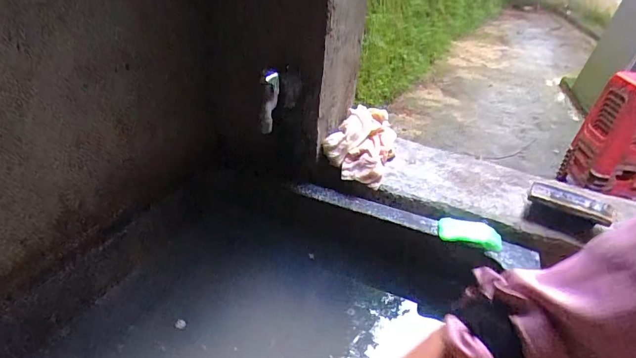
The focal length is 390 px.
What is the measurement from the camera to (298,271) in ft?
2.18

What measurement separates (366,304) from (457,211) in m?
0.23

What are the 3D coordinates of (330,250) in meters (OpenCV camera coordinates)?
(0.020, 0.120, 0.656)

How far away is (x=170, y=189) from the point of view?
0.63m

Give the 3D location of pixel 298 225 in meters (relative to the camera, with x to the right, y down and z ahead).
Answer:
(-0.032, 0.078, 0.659)

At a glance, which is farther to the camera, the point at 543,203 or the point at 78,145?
the point at 543,203

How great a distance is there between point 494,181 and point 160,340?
1.971 feet

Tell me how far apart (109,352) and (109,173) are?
236 mm

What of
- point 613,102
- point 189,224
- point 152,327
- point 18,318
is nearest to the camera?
point 18,318

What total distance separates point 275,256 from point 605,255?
1.680ft

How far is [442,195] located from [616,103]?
1967mm

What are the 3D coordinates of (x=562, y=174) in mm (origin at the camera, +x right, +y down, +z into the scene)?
(1444, -25, 2322)

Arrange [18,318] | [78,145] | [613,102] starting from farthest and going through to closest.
[613,102] > [78,145] > [18,318]

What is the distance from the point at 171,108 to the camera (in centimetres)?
61.1

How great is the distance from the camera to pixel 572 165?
218.1cm

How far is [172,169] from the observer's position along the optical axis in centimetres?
63.0

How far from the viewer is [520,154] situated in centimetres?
265.4

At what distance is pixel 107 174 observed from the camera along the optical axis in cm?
55.2

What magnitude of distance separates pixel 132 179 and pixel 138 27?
0.22 meters

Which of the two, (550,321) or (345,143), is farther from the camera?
(345,143)

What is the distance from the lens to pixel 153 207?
0.61 meters

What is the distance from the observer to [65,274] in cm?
49.9

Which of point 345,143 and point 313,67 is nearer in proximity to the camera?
point 313,67
